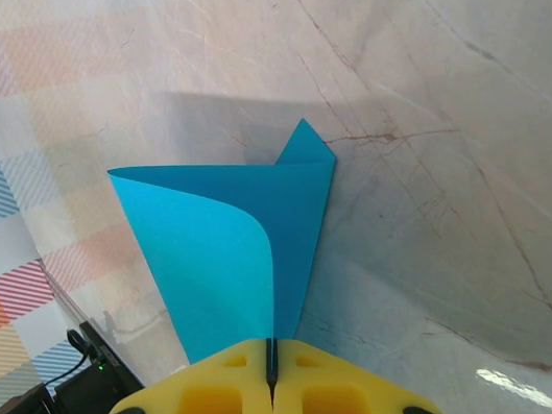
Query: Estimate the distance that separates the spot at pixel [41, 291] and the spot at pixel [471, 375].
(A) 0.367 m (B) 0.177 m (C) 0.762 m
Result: C
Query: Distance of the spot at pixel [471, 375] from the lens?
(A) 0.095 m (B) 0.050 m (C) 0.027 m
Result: A
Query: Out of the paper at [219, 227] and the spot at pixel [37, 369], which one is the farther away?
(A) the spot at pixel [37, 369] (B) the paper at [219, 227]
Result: A
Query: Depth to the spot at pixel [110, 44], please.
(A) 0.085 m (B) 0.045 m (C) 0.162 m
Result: C
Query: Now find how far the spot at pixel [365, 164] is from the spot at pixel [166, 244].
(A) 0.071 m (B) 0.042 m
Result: A
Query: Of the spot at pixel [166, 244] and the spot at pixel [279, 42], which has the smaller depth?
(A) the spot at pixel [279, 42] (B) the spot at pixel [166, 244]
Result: A
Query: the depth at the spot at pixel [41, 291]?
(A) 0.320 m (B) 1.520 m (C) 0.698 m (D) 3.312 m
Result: C
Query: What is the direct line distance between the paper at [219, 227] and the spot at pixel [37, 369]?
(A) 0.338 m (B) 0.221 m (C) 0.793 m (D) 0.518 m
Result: C
